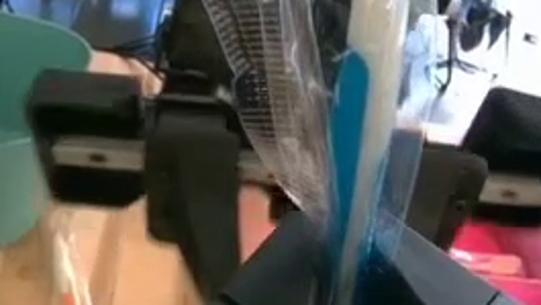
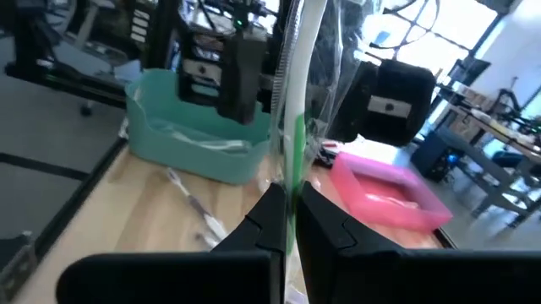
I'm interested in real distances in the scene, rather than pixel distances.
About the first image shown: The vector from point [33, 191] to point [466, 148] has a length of 0.365 meters.
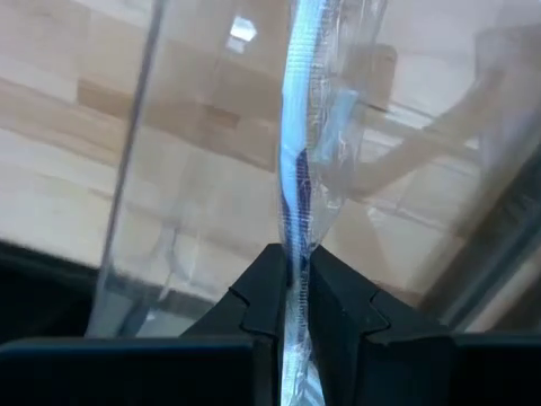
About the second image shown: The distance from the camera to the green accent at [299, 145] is 0.105 meters.
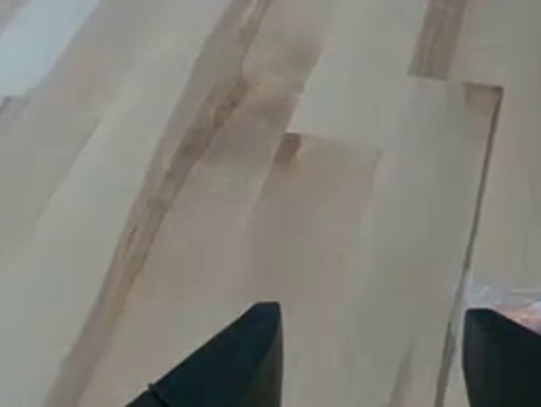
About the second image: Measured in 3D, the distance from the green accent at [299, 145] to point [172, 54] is 0.545 meters.
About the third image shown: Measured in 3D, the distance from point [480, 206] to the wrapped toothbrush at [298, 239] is 0.141 meters.
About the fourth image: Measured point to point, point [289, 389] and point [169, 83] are 0.167 meters apart.
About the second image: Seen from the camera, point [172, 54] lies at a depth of 0.568 meters.
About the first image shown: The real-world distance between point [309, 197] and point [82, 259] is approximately 0.463 meters.
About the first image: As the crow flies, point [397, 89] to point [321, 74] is 0.012 meters.
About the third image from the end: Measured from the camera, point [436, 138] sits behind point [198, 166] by 2.816 meters.
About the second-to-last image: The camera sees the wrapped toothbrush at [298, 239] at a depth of 0.095 meters.
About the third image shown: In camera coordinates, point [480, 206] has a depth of 0.192 meters.
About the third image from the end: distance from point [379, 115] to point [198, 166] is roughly 0.374 meters
